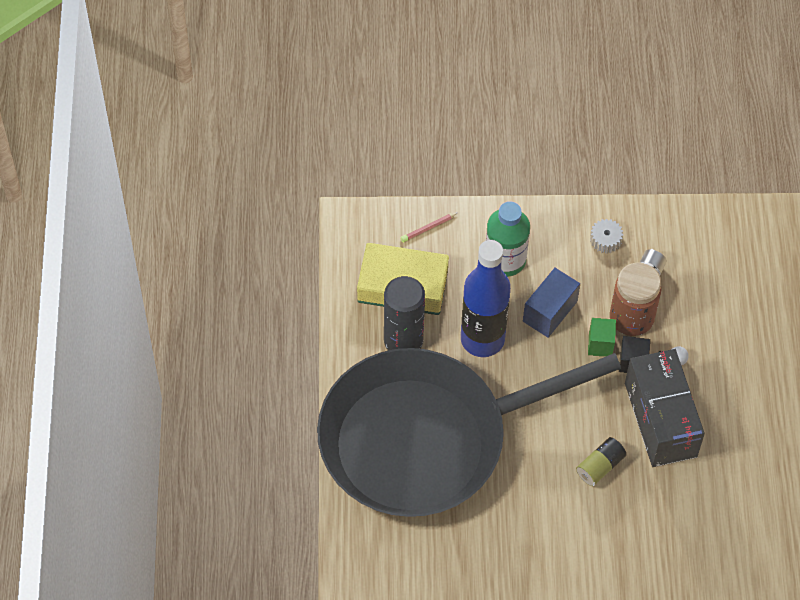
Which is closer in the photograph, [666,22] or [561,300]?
[561,300]

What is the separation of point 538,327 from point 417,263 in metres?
0.184

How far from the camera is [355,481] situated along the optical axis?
2782 millimetres

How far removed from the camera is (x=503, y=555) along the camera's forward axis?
8.984ft

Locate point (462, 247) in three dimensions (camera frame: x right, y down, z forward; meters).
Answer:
(0.086, -0.072, 2.958)

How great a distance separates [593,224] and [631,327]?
184mm

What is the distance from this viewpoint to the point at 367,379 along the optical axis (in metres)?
2.835

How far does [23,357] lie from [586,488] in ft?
3.917

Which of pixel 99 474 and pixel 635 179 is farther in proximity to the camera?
pixel 635 179

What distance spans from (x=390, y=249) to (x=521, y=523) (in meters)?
0.419

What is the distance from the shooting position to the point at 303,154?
3792 millimetres

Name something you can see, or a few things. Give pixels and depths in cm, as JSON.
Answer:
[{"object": "can", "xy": [404, 313], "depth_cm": 276.4}, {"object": "battery", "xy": [601, 461], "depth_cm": 276.8}]

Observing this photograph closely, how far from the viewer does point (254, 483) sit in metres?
3.484

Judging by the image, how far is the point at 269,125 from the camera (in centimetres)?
382.1

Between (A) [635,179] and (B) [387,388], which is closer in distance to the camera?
(B) [387,388]

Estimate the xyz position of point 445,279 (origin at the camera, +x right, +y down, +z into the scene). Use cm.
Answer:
(6.1, -2.8, 290.7)

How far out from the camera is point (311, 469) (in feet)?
11.474

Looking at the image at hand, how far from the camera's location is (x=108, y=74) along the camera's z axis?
387.1cm
